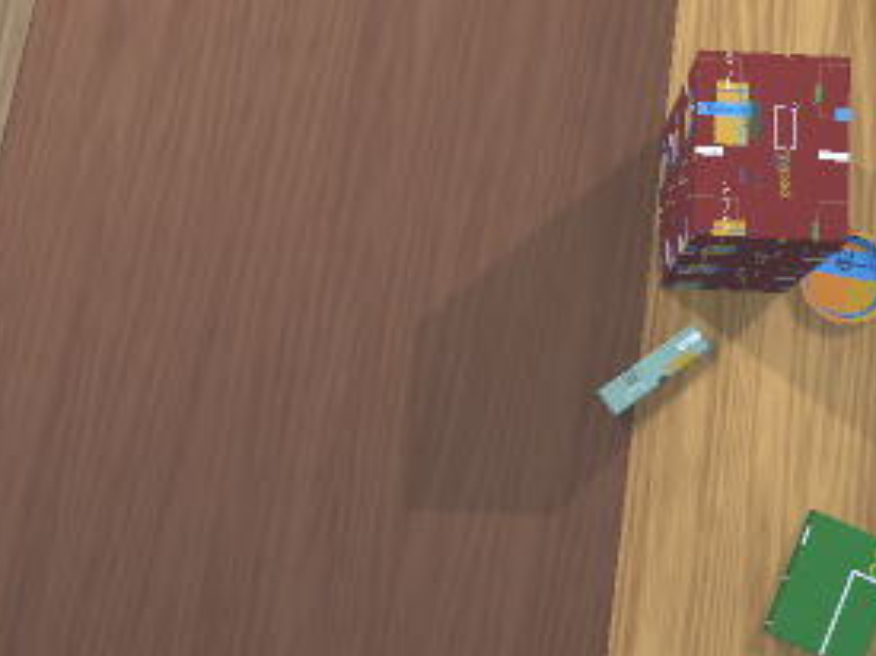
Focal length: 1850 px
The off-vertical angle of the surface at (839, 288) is 90 deg.
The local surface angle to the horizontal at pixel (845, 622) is 0 deg.
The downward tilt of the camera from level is 84 deg.
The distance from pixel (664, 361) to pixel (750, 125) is 219mm.
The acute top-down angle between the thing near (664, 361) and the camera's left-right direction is 35 deg.
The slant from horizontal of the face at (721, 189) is 0 deg.
